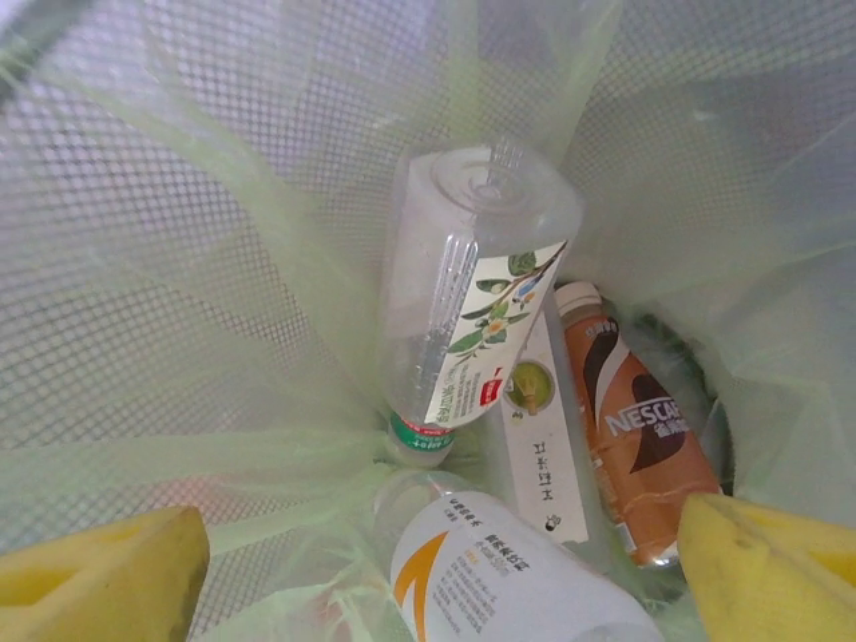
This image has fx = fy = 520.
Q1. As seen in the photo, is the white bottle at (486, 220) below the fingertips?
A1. No.

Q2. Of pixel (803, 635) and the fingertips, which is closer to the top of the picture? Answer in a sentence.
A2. The fingertips are nearer the top of the picture than pixel (803, 635).

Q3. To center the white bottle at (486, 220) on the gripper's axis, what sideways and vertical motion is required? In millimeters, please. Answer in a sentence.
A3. Getting the TCP in line with the white bottle at (486, 220) takes 16 millimetres to the right and 32 millimetres up.

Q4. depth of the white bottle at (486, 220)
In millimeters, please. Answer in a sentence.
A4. Seen from the camera, the white bottle at (486, 220) lies at a depth of 167 millimetres.

